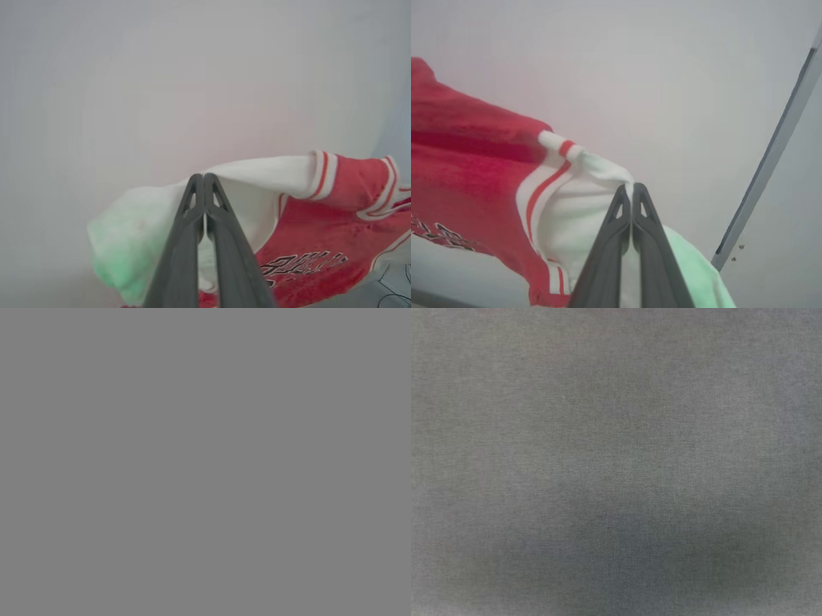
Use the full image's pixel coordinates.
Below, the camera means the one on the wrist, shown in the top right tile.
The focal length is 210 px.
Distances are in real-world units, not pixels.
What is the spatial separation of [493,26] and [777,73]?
14.95 inches

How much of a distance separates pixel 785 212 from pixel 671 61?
0.330 metres

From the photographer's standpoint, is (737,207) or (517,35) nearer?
(517,35)

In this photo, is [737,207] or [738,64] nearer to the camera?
[738,64]

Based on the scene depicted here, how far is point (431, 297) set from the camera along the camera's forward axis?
467mm

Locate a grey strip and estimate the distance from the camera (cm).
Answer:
[777,141], 30.3 cm

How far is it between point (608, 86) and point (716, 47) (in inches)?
5.94

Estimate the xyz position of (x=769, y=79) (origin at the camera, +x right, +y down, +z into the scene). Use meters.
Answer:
(0.209, -0.103, 0.273)

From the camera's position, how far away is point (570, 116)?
31.0 centimetres

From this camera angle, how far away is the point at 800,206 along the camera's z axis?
34.5 cm

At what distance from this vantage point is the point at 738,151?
1.029 ft

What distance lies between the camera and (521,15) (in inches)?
10.39

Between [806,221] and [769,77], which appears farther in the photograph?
[806,221]

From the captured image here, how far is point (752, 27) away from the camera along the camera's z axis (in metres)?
0.252

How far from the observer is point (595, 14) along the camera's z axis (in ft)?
0.852

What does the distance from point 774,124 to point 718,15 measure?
17.2 centimetres

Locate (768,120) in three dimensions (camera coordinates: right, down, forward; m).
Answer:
(0.221, -0.048, 0.293)

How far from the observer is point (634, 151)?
323mm
